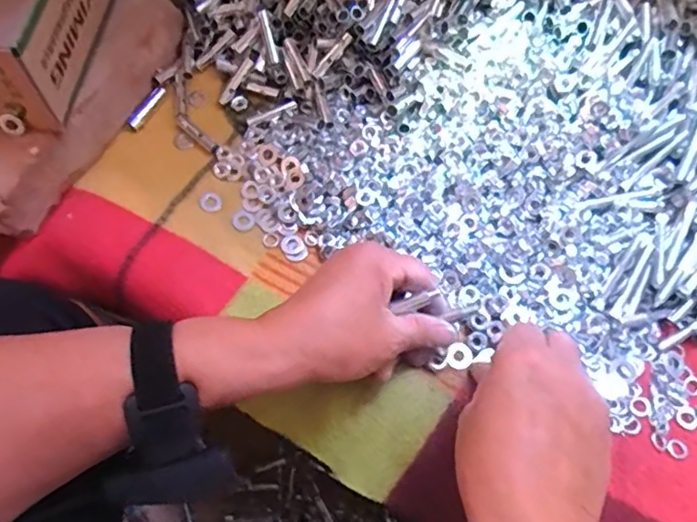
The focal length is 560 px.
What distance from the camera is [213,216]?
0.428 metres

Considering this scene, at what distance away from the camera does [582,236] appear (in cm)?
38.4

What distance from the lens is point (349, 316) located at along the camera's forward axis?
31.4cm

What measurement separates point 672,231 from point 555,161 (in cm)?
9.2

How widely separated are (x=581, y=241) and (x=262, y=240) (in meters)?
0.227

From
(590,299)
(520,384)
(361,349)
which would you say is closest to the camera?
(520,384)

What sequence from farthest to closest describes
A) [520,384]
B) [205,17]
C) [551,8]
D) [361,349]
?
1. [205,17]
2. [551,8]
3. [361,349]
4. [520,384]

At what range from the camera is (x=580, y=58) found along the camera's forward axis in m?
0.403

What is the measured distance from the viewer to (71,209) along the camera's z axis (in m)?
0.420

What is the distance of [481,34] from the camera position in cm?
42.2

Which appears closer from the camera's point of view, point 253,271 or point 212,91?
point 253,271

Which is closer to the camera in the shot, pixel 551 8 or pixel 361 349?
pixel 361 349

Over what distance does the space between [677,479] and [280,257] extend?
294 mm

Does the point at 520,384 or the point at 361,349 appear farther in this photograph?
the point at 361,349

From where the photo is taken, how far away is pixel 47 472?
28.5cm

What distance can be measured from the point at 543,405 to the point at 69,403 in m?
0.230

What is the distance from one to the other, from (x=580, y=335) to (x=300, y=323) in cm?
19.1

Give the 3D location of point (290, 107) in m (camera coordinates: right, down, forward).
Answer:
(-0.049, -0.129, 0.472)

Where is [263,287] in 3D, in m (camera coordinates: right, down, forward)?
(-0.062, 0.020, 0.407)

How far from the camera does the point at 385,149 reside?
0.426m

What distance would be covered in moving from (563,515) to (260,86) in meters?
0.392

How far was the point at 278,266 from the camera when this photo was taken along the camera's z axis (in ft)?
1.365

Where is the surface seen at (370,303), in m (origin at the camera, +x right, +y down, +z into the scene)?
(0.012, 0.024, 0.319)
